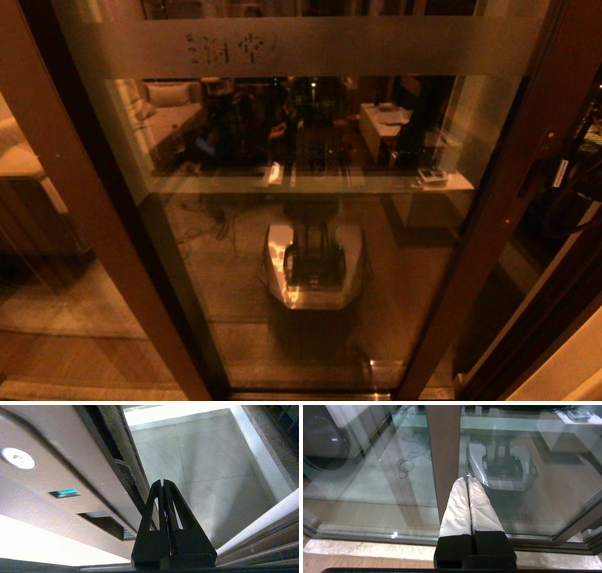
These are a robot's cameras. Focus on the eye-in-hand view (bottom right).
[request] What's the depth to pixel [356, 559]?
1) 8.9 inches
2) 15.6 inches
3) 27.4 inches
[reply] 3) 27.4 inches
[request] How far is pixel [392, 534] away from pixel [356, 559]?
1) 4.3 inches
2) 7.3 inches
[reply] 2) 7.3 inches
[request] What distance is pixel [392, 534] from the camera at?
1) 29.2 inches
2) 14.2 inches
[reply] 1) 29.2 inches
